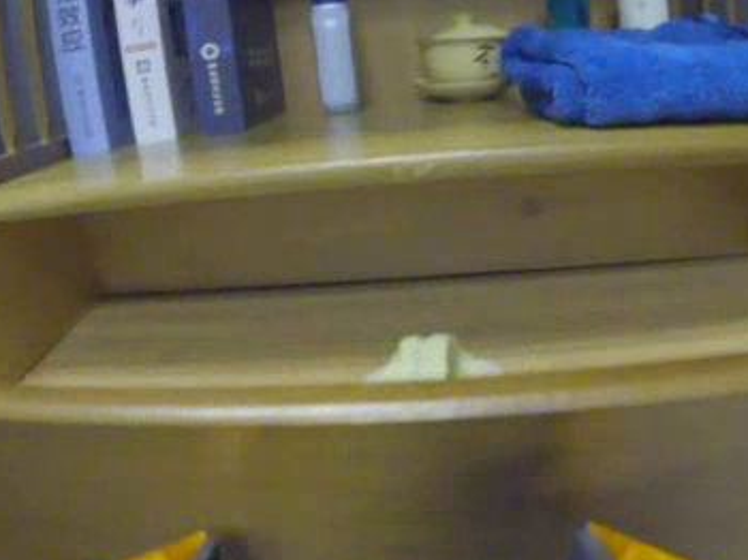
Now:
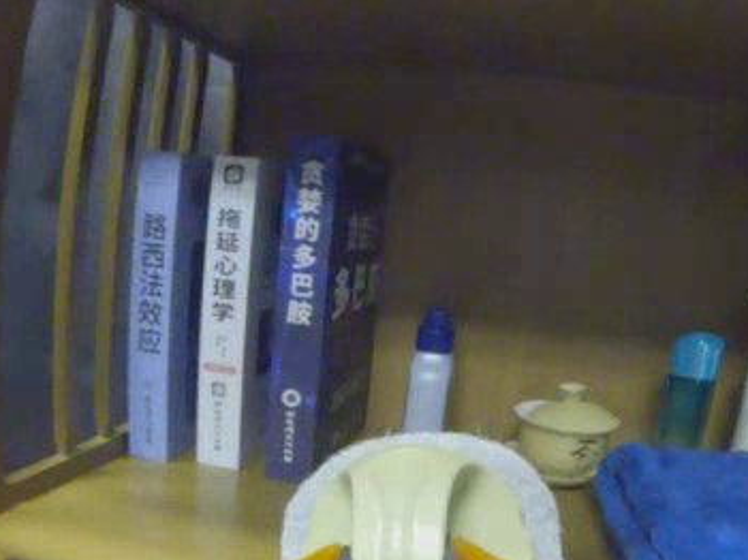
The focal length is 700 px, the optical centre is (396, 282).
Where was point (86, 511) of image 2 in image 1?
[43, 179]
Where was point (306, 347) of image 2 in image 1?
[215, 5]
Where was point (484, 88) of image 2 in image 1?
out of view
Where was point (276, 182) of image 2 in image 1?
out of view
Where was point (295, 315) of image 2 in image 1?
out of view
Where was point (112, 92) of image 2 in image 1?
out of view
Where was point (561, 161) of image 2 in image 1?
out of view
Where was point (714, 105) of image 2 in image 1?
out of view
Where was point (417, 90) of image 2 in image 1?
out of view
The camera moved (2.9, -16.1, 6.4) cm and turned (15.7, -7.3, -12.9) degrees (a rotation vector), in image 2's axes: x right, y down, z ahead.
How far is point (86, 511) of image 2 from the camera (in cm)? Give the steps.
Same point in image 1: (43, 179)
Lens distortion: too large to triangulate
Depth: about 37.5 cm
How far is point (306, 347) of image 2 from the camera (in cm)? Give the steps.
Same point in image 1: (215, 5)
Lens distortion: too large to triangulate
Depth: about 46.1 cm
